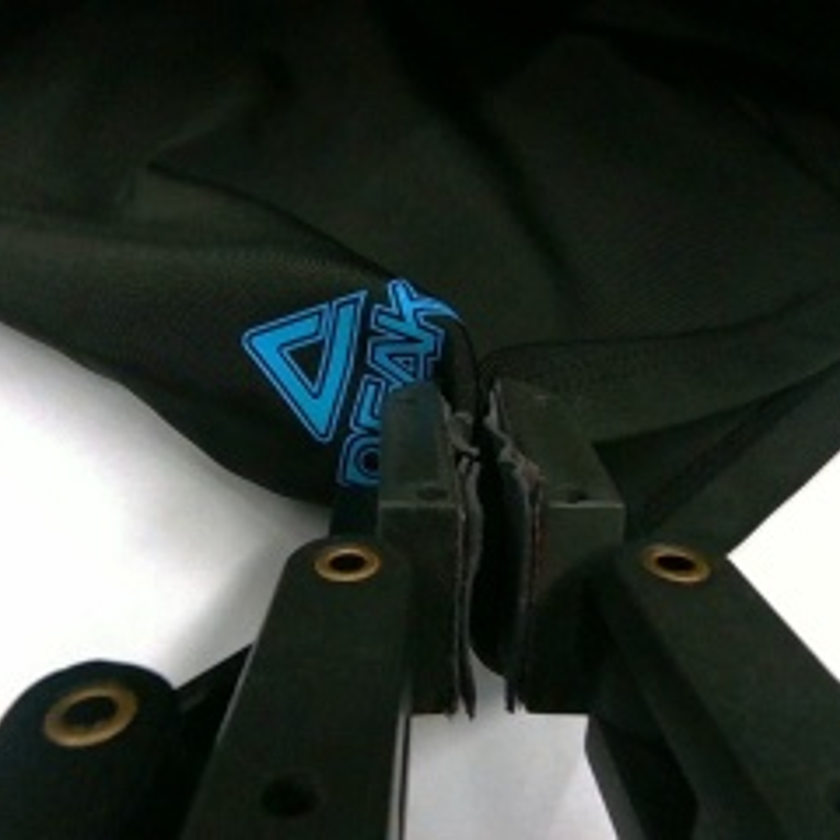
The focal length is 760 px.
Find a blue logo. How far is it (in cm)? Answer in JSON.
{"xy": [306, 344], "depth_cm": 12.5}
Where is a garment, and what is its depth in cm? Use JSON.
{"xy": [666, 208], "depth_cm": 17.2}
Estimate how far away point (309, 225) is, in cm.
16.5
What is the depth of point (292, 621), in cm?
6.6
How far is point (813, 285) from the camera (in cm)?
16.3
